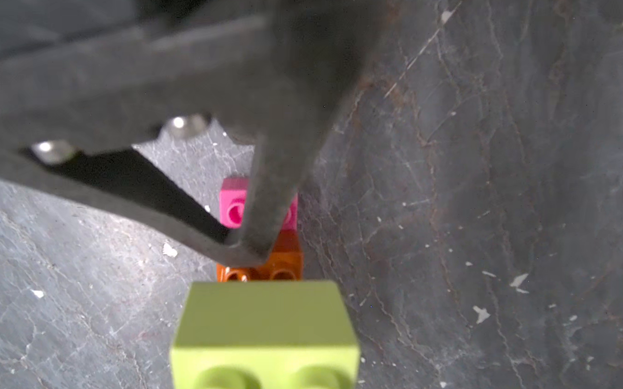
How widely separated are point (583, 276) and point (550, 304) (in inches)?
0.81

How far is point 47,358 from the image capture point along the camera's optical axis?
0.476ft

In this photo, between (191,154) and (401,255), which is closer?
(191,154)

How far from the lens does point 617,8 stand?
15.2 centimetres

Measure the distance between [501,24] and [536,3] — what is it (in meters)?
0.015

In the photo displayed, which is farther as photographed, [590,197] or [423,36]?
[590,197]

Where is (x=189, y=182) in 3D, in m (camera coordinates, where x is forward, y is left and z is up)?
(0.138, 0.057, 0.005)

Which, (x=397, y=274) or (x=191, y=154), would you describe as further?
(x=397, y=274)

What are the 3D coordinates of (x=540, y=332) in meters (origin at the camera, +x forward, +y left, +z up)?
(0.187, -0.125, -0.072)

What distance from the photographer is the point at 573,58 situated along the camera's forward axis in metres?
0.154

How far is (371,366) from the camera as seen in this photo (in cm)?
17.7

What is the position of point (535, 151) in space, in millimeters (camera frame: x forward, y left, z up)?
(161, -101, 18)

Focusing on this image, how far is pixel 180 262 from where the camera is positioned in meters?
0.145

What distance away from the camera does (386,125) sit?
147 mm

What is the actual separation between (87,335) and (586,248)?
0.263m

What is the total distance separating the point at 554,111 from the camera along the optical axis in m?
0.158

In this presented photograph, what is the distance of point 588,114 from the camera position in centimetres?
16.1

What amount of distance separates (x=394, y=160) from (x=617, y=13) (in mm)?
101

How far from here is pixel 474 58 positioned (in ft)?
0.481

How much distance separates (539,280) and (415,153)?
3.81 inches

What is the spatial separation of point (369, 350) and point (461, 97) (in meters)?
0.127
